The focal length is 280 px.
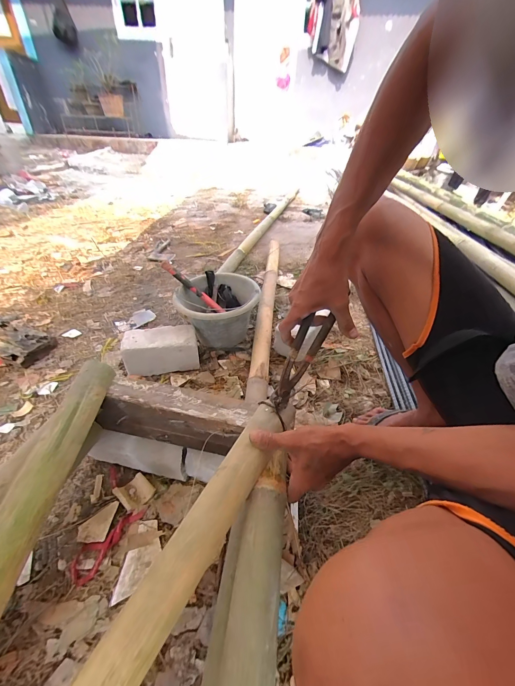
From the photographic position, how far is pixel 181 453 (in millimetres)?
552

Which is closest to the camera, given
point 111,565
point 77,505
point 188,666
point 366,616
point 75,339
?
point 366,616

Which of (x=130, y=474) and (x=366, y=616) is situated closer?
(x=366, y=616)

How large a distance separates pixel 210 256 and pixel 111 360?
0.820m

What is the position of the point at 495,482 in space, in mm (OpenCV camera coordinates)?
(194, 114, 231)

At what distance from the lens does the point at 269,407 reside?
18.67 inches

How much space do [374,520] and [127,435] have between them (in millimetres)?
495

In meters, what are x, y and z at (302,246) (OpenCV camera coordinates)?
(0.252, -0.536, 1.571)

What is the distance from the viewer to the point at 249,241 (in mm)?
1529

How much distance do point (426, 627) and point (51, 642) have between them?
557mm

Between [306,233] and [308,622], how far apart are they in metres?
1.992

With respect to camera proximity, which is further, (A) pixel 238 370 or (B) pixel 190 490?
(A) pixel 238 370

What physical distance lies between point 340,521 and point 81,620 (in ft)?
1.404

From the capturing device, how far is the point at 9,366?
83.4 cm

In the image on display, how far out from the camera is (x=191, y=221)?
2.000 metres

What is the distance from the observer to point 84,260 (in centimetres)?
145.8

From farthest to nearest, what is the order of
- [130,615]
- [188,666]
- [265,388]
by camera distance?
[265,388]
[188,666]
[130,615]

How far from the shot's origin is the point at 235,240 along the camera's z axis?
1.684 metres

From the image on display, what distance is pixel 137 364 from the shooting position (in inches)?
30.84

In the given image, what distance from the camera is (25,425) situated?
0.680 m

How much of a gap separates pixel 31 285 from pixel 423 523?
1570 mm

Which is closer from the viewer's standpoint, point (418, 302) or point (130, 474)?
point (418, 302)

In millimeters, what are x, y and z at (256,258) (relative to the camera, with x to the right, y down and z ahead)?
(-4, -434, 1449)
